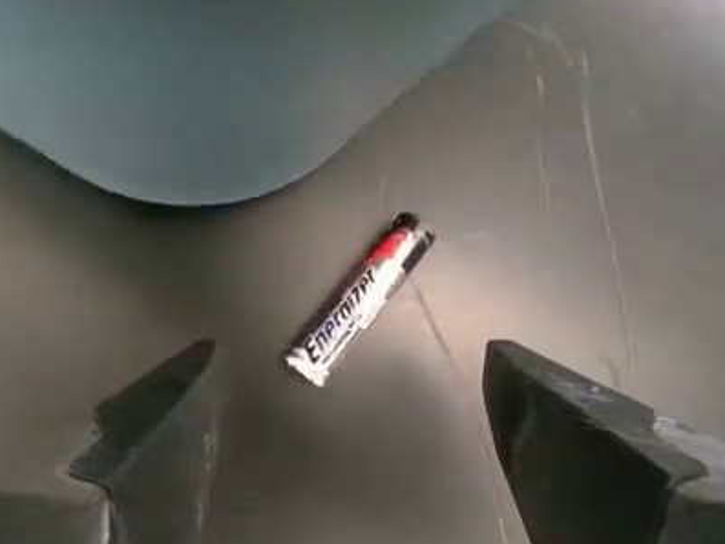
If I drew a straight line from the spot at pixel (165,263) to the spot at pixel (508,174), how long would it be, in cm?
8.9cm
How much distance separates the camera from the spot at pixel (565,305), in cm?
15.5cm
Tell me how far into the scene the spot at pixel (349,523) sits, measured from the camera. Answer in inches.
5.4in
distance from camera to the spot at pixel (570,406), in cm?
8.1cm
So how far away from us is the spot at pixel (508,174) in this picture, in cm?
15.7cm
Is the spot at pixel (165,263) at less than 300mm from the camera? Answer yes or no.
yes
